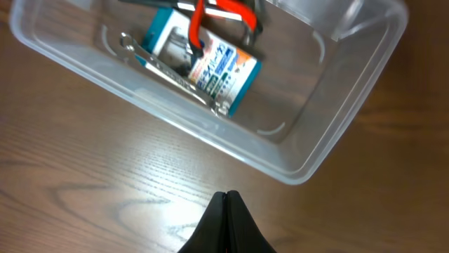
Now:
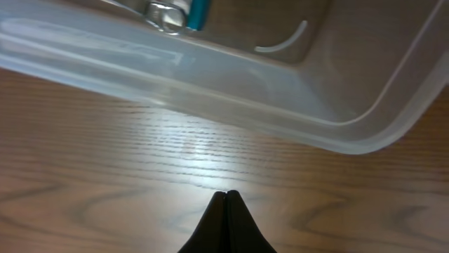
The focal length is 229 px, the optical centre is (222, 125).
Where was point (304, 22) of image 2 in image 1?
[284, 123]
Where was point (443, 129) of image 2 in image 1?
[356, 198]
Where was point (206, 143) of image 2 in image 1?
[218, 178]
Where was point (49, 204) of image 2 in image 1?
[101, 198]
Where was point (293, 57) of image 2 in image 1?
[276, 139]
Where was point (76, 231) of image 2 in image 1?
[109, 224]
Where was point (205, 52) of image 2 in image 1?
[231, 127]
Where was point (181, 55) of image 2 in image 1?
[218, 125]
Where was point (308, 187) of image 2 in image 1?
[275, 221]
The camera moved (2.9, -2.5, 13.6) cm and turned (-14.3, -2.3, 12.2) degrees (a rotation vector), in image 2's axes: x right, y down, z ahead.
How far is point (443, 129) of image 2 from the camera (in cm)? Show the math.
Same point in image 1: (356, 198)
Lens distortion: small
Corrected for the turn = (356, 198) rotated by (14.3, 2.3, -12.2) degrees = (371, 110)
Disparity in x = 371 − 443 = -72 px
Pixels from centre = 371 − 222 = 149 px
Depth = (focal length × move right − pixels from centre × move ahead) / disparity = (229 × 2.9 − 149 × 13.6) / (-72) = (664.1 − 2026.4) / (-72) = -1362.3 / (-72) = 18.9 cm
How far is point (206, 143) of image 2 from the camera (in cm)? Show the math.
Same point in image 1: (218, 178)
Lens distortion: small
Corrected for the turn = (218, 178) rotated by (14.3, 2.3, -12.2) degrees = (232, 119)
Disparity in x = 232 − 206 = 26 px
Pixels from centre = 232 − 222 = 10 px
Depth = (focal length × move right − pixels from centre × move ahead) / disparity = (229 × 2.9 − 10 × 13.6) / 26 = (664.1 − 136) / 26 = 528.1 / 26 = 20.3 cm
